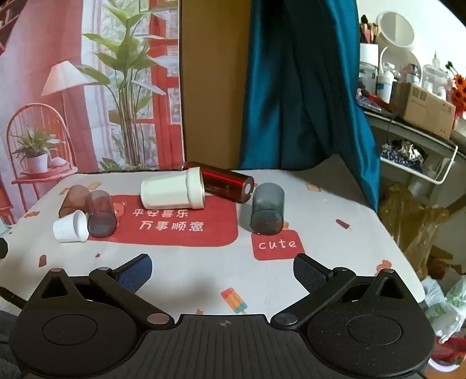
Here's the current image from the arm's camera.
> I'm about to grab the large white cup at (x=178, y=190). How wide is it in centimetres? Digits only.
7.8
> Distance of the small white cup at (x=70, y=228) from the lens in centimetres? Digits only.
34.5
